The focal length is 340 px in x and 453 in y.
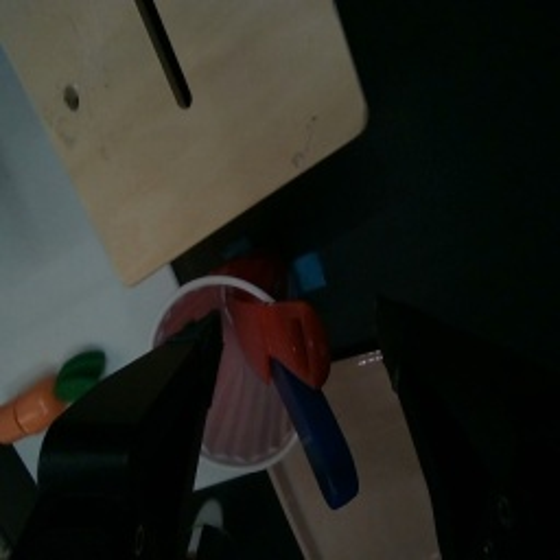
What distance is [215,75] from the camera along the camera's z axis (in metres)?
0.18

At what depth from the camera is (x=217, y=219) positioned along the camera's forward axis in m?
0.20

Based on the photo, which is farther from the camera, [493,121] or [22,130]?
[22,130]

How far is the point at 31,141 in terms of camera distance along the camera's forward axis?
31.6cm

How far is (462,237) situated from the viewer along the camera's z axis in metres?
0.28

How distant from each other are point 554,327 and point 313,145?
0.833 feet

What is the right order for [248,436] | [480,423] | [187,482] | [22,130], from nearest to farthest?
[480,423], [187,482], [248,436], [22,130]

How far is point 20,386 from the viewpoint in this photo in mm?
383

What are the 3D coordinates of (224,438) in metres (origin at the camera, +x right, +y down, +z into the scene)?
(-0.038, 0.082, 0.237)

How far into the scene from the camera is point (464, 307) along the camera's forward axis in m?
0.30

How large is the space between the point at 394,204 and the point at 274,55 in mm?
157

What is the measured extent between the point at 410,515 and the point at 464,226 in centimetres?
22.9

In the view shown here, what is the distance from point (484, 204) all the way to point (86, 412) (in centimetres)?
29.5

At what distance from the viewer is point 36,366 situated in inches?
14.68

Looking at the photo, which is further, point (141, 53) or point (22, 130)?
point (22, 130)

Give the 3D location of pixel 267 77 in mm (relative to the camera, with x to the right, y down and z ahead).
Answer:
(-6, -78, 175)

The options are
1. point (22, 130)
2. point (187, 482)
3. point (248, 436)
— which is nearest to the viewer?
point (187, 482)

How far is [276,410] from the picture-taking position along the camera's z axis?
9.73 inches

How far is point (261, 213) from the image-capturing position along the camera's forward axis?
1.010 ft

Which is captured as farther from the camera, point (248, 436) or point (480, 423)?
point (248, 436)

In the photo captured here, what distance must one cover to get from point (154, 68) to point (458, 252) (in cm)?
25.0

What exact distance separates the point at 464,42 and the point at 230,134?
7.53 inches

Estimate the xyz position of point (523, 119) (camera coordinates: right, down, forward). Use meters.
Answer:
(0.184, -0.091, 0.256)
